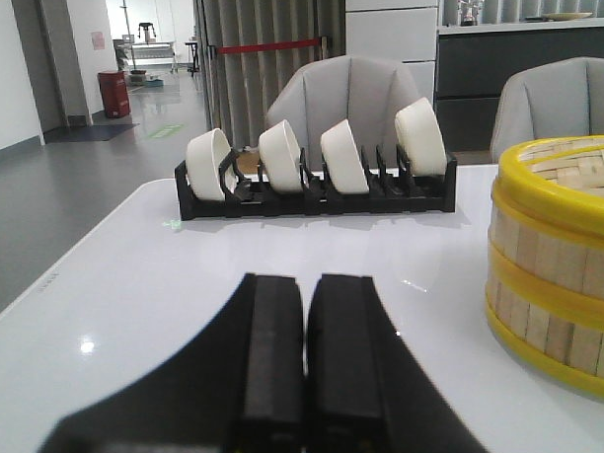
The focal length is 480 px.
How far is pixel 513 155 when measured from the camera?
41.7 centimetres

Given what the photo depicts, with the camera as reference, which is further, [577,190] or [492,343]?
[492,343]

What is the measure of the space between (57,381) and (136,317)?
0.313 feet

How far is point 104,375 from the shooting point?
16.12 inches

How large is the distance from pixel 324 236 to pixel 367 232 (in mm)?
58

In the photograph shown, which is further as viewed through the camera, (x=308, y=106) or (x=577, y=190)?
(x=308, y=106)

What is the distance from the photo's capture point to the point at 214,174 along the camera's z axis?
696 millimetres

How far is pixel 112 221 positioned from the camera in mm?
735

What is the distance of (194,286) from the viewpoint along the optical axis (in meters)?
0.54

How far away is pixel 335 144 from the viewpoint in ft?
2.23

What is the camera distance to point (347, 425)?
0.07 metres

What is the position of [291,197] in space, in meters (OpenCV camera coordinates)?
(-0.015, -0.042, 0.714)

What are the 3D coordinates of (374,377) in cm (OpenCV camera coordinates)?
(1.2, 2.5, 8.1)

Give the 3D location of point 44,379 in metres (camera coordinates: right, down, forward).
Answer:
(-0.210, 0.125, 0.409)

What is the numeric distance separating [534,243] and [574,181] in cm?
5.3

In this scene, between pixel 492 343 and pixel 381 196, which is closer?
pixel 492 343

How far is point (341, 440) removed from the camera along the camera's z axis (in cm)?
7.4

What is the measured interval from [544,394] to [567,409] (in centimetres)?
1.8

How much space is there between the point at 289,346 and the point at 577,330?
33.2cm

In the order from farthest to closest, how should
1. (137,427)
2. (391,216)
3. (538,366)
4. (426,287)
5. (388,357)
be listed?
(391,216)
(426,287)
(538,366)
(388,357)
(137,427)

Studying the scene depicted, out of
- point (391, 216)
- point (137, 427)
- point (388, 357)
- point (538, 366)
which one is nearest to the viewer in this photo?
point (137, 427)

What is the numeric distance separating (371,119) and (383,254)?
1014 mm

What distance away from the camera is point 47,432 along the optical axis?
1.163 feet
